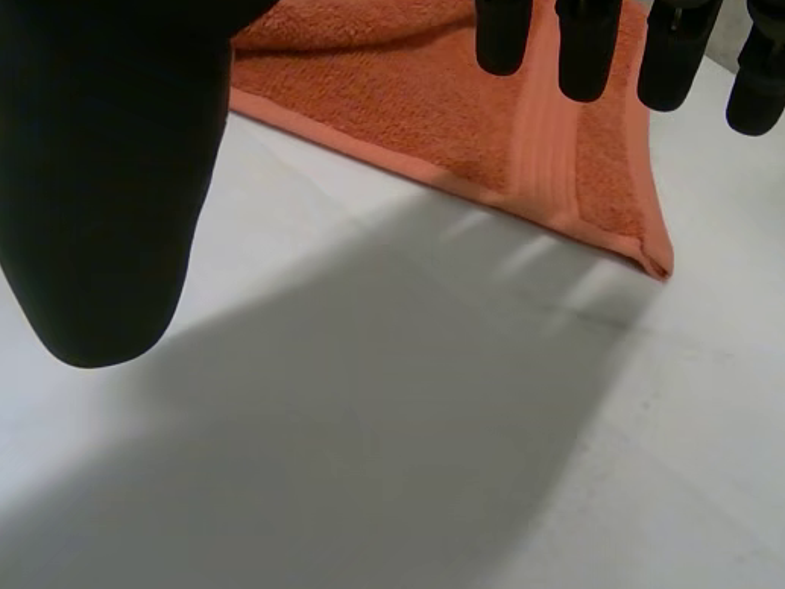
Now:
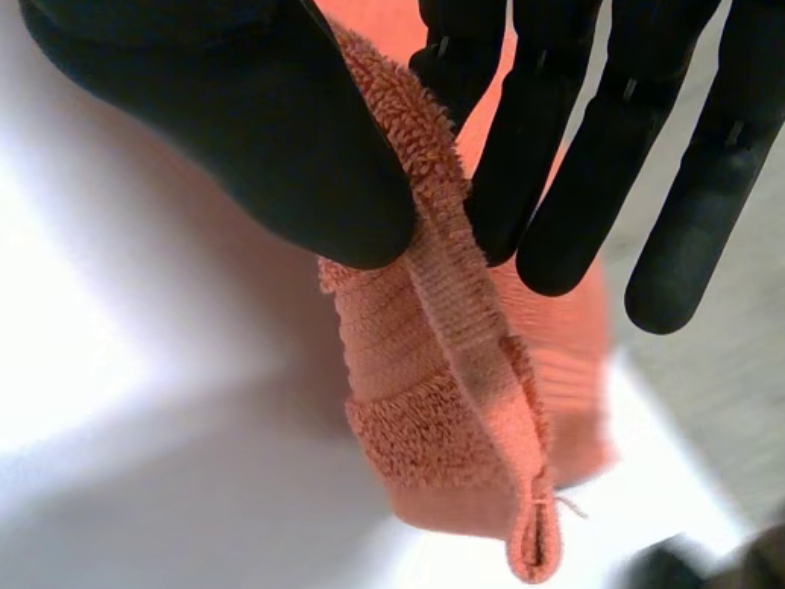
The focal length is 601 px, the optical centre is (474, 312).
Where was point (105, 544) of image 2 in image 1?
[656, 357]
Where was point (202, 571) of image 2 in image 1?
[720, 366]
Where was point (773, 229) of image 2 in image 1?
out of view
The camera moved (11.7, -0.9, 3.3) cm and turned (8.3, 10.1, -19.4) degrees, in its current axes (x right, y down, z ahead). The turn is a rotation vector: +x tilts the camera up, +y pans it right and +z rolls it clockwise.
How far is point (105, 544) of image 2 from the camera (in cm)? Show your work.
Same point in image 1: (656, 357)
Lens distortion: small
Without the rotation = (656, 357) rotated by (-8.3, -10.1, 19.4) degrees = (511, 482)
Parallax in x = 511 - 105 = 406 px
Pixels from centre = 511 - 474 = 37 px
Depth = (focal length × move right - pixels from centre × move ahead) / parallax = (601 × 11.7 - 37 × 3.3) / 406 = (7031.7 - 122.1) / 406 = 6909.6 / 406 = 17.0 cm
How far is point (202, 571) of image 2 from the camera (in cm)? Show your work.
Same point in image 1: (720, 366)
Lens distortion: small
Without the rotation = (720, 366) rotated by (-8.3, -10.1, 19.4) degrees = (566, 510)
Parallax in x = 566 - 202 = 364 px
Pixels from centre = 566 - 474 = 92 px
Depth = (focal length × move right - pixels from centre × move ahead) / parallax = (601 × 11.7 - 92 × 3.3) / 364 = (7031.7 - 303.6) / 364 = 6728.1 / 364 = 18.5 cm
